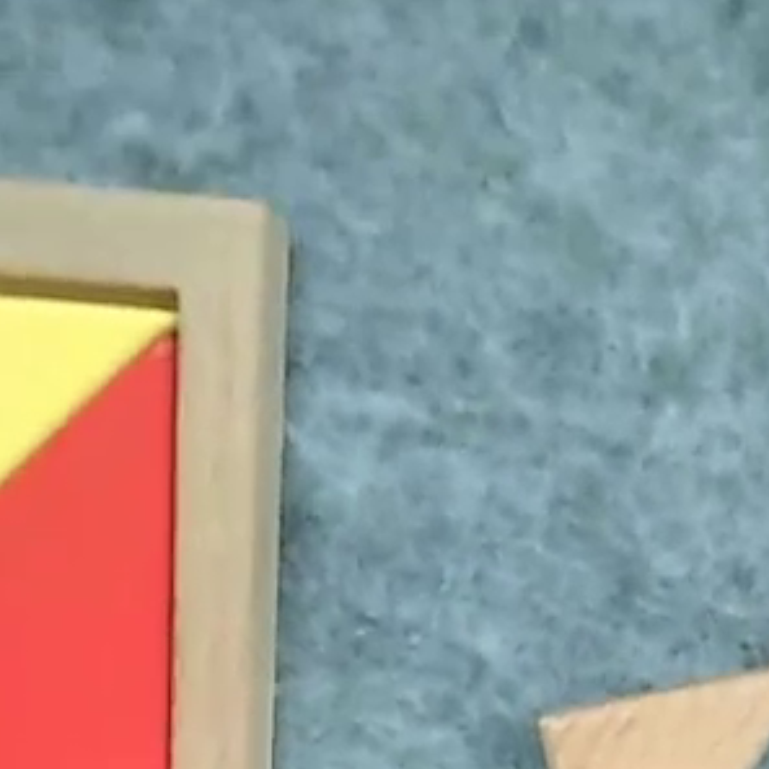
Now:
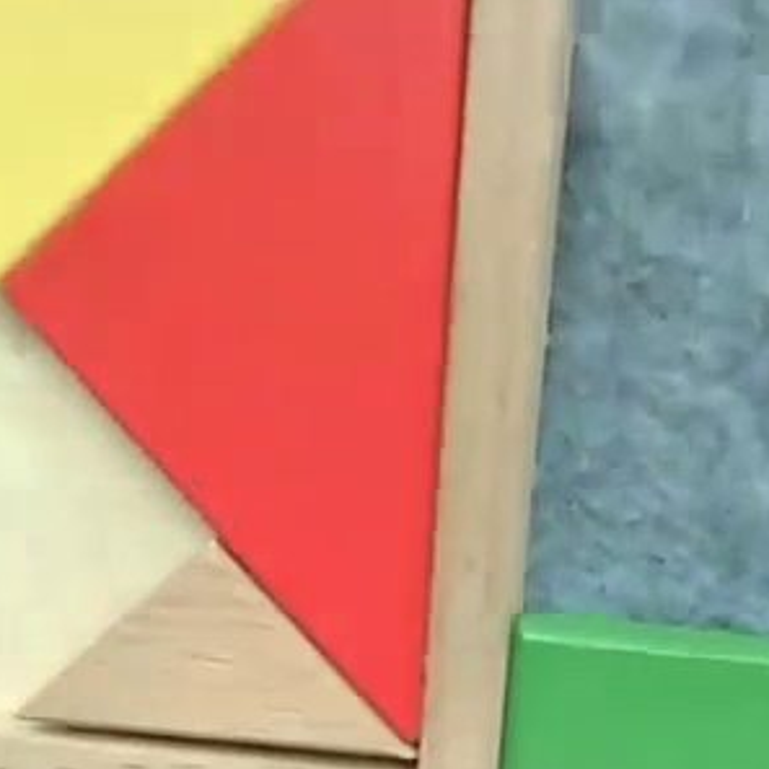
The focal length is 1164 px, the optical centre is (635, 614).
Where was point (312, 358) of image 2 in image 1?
[52, 727]
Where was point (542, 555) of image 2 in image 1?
out of view
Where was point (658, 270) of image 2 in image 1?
[375, 629]
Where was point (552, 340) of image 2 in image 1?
[281, 689]
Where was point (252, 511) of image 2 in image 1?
out of view
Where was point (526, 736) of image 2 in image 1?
out of view
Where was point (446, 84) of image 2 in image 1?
[164, 494]
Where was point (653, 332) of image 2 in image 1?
[374, 682]
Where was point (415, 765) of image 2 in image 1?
out of view
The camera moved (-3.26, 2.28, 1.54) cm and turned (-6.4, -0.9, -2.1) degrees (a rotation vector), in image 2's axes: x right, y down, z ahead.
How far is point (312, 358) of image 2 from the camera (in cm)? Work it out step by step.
In image 1: (52, 727)
Lens distortion: small
With the camera's turn undone = (52, 727) rotated by (6.4, 0.9, 2.1) degrees = (75, 575)
Disparity in x = 75 - 312 = -237 px
Pixels from centre = 75 - 635 = -560 px
Depth = (focal length * move right - pixels from centre * move ahead) / disparity = (1164 * (-3.26) - (-560) * 1.54) / (-237) = (-3794.64 - (-862.4)) / (-237) = -2932.24 / (-237) = 12.4 cm
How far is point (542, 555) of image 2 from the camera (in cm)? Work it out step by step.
In image 1: out of view, so can't triangulate
Estimated depth ≈ 14.0 cm
